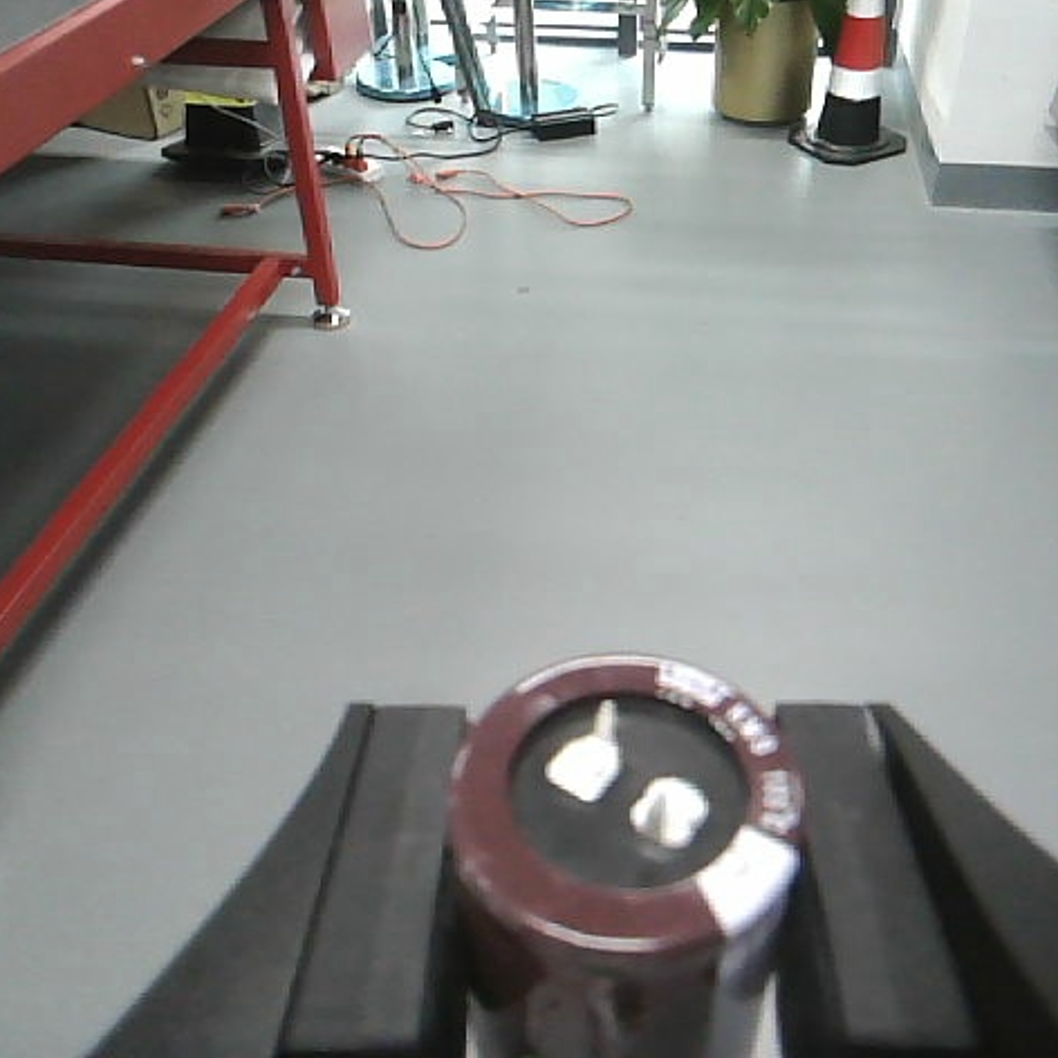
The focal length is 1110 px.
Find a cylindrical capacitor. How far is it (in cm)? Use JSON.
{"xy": [626, 810], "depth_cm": 9.9}
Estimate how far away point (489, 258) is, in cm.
250.5
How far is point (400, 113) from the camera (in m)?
3.182
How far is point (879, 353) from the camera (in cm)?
219.3
